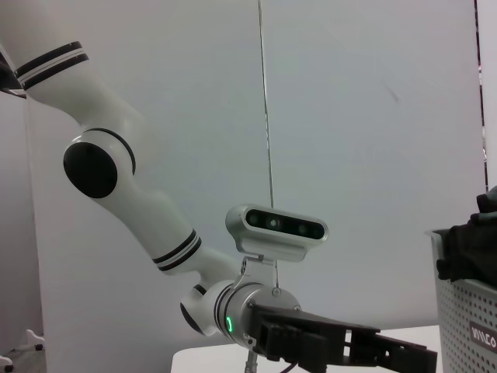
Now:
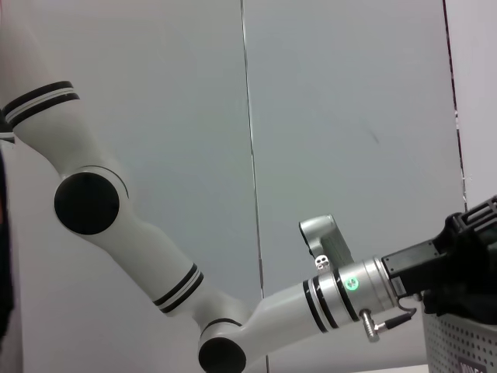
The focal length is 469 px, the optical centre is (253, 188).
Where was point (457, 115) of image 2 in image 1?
[480, 71]
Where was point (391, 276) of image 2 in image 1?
moved
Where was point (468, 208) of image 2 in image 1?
[487, 170]
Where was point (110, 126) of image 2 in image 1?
[121, 84]
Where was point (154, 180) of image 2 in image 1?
[166, 140]
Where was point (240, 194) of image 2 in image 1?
[253, 154]
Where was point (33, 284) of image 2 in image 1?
[49, 242]
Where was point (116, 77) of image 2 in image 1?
[126, 32]
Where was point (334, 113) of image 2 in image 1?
[351, 69]
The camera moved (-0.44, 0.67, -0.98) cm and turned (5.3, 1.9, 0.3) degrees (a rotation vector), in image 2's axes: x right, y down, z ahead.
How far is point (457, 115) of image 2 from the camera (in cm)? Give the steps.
Match in image 1: (480, 71)
Lens distortion: small
With the camera's turn undone = (480, 71) rotated by (-5.3, -1.9, -0.3) degrees = (457, 116)
Shift in y = 116 − 115 = 1 px, too small to triangulate
Estimated depth ≈ 89.8 cm
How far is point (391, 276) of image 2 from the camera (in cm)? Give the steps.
Match in image 1: it moved, so can't triangulate
Estimated depth ≈ 47.7 cm
